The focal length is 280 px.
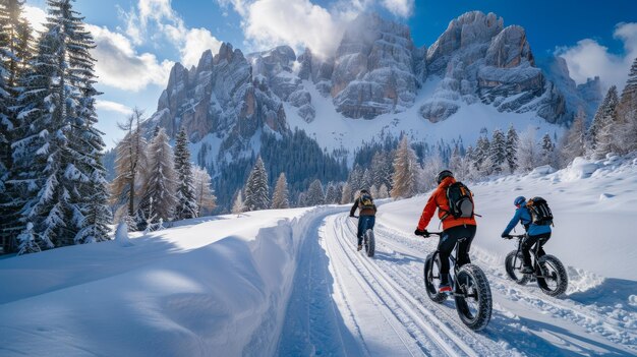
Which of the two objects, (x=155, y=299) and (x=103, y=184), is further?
(x=103, y=184)

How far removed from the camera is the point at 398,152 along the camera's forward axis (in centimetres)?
4528

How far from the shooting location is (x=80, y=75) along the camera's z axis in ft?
49.1

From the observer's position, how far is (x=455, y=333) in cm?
407

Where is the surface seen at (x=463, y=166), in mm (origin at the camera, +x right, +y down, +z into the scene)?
(34363, -2894, 66312)

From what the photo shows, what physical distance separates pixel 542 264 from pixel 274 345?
18.2 feet

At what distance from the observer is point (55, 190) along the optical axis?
13.5m

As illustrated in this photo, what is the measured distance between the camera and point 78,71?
14.7m

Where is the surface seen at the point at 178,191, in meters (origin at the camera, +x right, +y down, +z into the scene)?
(-13.94, 1.32, 27.88)

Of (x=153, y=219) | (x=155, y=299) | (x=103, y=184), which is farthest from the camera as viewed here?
(x=153, y=219)

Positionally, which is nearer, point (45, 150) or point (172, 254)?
point (172, 254)

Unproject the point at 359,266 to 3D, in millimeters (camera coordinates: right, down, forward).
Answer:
(1159, 2489, 7867)

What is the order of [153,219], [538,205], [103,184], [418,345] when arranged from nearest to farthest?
[418,345]
[538,205]
[103,184]
[153,219]

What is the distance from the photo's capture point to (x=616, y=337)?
12.8ft

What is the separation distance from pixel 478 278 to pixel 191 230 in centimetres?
1117

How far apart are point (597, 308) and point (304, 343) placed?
501 cm

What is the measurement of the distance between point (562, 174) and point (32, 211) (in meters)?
28.5

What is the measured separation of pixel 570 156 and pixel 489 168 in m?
19.1

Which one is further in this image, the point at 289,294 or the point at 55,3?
the point at 55,3

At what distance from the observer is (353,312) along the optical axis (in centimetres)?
487

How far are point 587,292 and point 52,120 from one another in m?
20.4

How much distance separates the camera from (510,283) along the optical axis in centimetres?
633

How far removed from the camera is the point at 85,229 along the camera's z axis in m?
13.6
